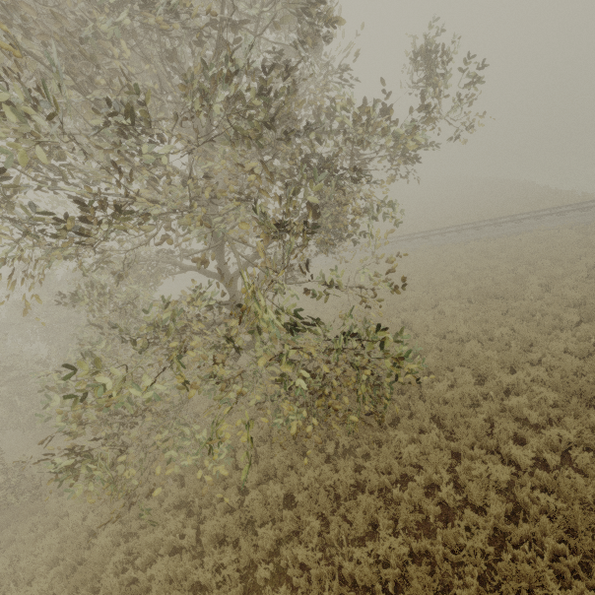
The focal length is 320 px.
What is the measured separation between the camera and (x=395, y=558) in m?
6.38

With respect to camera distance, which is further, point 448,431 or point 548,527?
point 448,431

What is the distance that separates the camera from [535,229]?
21.3m

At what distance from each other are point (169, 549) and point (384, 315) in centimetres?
1183

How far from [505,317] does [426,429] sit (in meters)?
6.63

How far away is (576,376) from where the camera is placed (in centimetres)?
971

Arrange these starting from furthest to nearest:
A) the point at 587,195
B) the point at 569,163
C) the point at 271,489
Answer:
1. the point at 569,163
2. the point at 587,195
3. the point at 271,489

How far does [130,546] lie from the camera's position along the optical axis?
7.86m

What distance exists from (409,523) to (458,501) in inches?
47.4

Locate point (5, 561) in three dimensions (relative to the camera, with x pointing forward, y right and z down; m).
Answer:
(8.79, -8.20, 7.41)

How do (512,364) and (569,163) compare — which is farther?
(569,163)

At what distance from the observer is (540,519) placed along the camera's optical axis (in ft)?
21.4

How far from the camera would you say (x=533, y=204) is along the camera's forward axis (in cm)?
2543

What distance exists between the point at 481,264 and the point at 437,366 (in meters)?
9.35

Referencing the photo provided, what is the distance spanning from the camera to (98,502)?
972cm

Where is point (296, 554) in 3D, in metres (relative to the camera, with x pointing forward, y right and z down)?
(6.95, -0.04, 5.60)

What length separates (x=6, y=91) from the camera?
2894 millimetres

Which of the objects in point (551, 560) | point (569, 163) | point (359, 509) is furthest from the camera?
point (569, 163)

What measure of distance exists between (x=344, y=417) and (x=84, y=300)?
6431mm

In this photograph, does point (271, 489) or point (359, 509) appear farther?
point (271, 489)

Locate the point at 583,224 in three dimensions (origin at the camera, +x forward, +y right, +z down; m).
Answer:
(19.32, 17.30, -4.46)
